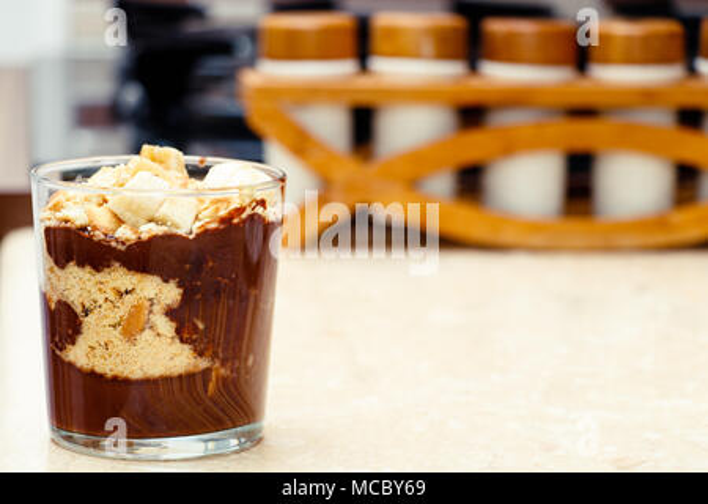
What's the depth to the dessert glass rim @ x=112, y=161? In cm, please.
Approximately 63.4 cm.
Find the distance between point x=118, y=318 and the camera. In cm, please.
Approximately 58.3 cm.
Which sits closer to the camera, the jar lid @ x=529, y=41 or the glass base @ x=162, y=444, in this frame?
The glass base.
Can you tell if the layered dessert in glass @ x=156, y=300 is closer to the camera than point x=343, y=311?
Yes.
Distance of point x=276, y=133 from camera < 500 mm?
No.
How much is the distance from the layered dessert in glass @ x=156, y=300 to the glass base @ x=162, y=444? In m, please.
Approximately 0.051 m.
